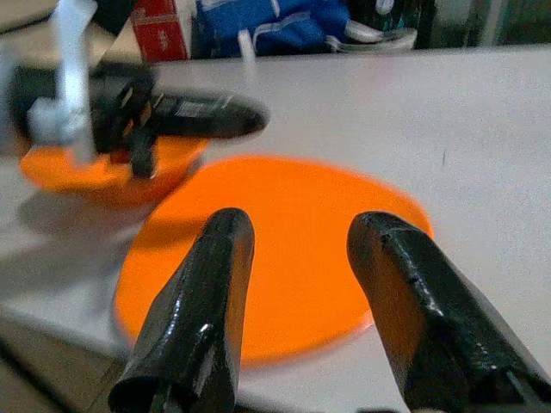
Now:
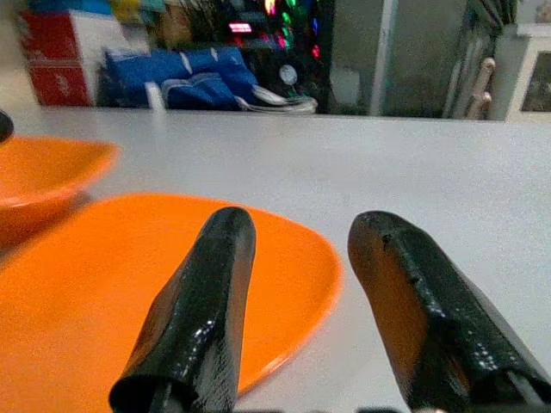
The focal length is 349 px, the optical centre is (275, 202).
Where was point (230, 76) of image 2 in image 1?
[320, 13]
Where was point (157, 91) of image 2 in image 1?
[249, 39]
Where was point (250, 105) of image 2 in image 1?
[341, 45]
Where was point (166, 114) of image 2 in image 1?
[256, 63]
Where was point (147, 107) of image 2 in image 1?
[239, 56]
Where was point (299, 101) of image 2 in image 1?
[395, 35]
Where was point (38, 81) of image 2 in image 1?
[141, 39]
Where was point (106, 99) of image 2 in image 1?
[200, 51]
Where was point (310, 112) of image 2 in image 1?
[407, 48]
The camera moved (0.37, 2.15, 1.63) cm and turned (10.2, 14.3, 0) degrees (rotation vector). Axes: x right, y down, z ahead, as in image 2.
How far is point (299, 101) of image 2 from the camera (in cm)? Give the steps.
Match in image 1: (395, 35)
Lens distortion: small
With the camera's turn undone = (395, 35) rotated by (-10.2, -14.3, 0) degrees = (299, 112)
Disparity in y = 112 − 101 = 11 px
Pixels from centre = 112 − 202 = -90 px
Depth = (focal length × move down − pixels from centre × move ahead) ÷ disparity = (349 × 2.15 − (-90) × 1.63) ÷ 11 = (750.35 − (-146.7)) ÷ 11 = 897.05 ÷ 11 = 81.5 cm
